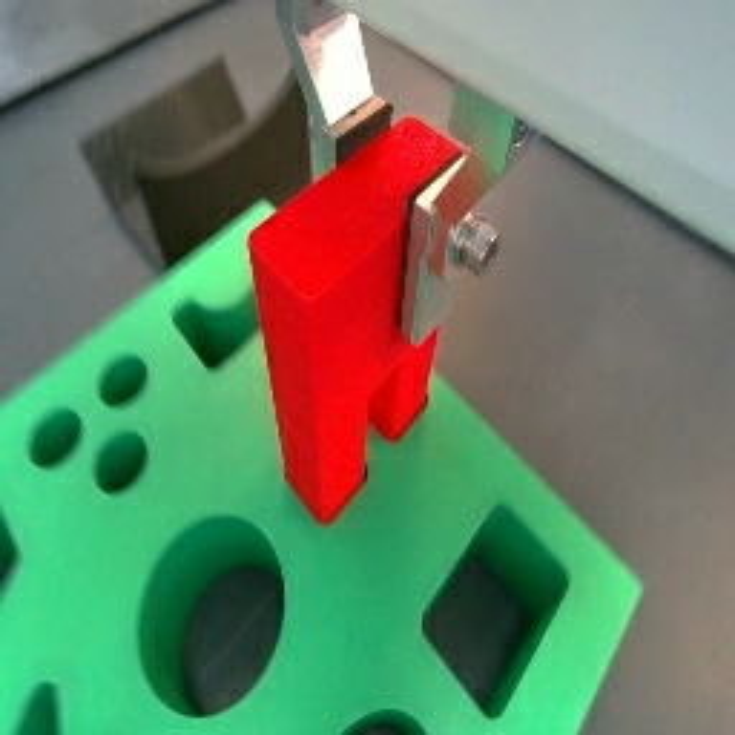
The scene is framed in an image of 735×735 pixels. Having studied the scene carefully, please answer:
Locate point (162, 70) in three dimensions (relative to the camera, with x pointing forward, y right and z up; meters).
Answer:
(0.401, -0.177, 0.203)

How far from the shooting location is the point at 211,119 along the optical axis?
34.1 cm

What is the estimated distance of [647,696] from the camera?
197mm

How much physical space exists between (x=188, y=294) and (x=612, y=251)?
0.923 ft

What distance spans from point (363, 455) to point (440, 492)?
38 millimetres

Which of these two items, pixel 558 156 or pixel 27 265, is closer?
pixel 27 265

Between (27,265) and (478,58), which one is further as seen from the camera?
(27,265)

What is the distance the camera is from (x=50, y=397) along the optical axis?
0.198 meters

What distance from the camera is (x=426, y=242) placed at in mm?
114

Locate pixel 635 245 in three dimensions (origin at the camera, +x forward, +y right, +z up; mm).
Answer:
(317, 197, 67)

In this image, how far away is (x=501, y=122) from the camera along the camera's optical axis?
9.6 cm

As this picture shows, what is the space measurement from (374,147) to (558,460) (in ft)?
0.581

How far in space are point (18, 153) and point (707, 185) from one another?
1.437ft

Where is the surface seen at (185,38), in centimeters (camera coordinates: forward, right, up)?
(42.6, -16.6, 23.8)

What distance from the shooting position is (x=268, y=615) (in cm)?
20.6

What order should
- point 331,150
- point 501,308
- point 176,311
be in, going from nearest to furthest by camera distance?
1. point 331,150
2. point 176,311
3. point 501,308

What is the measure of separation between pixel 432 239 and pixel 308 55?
0.049 meters

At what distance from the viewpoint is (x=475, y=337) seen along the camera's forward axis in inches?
11.01

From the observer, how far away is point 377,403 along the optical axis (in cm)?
18.3

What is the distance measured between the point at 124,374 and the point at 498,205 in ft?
0.863

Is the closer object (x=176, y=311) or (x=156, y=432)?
(x=156, y=432)

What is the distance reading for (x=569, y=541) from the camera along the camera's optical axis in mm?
175

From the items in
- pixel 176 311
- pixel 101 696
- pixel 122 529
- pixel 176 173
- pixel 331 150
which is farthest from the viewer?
pixel 176 173
